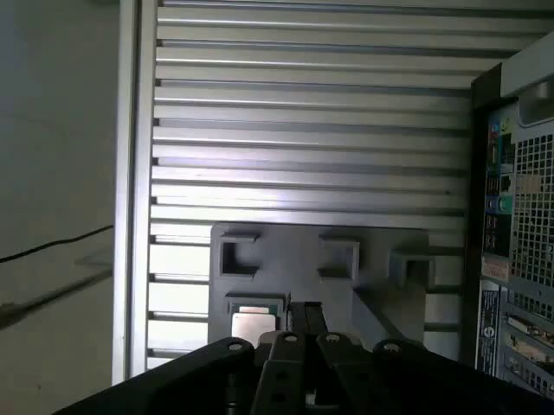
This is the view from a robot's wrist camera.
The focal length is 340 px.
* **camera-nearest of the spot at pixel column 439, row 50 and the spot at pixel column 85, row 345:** the spot at pixel column 439, row 50
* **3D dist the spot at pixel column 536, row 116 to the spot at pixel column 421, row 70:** 11.8cm
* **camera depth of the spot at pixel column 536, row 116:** 26.1cm
